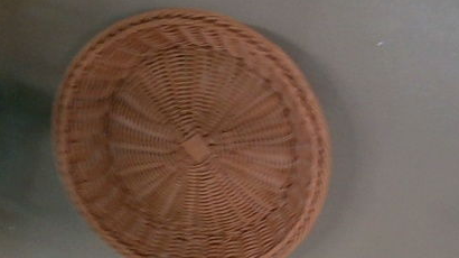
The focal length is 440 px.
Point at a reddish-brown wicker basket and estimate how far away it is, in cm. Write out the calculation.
Position in the image: (191, 140)
Opposite edges: (64, 80), (321, 209)
Apparent size = sqrt((321 - 64)**2 + (209 - 80)**2) = 288 px
True size ~ 28.9 cm
Depth = focal length * true size / apparent size = 440 * 28.9 / 288 = 44.2 cm
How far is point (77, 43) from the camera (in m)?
0.48
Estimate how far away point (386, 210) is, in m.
0.49
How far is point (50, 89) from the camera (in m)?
0.50
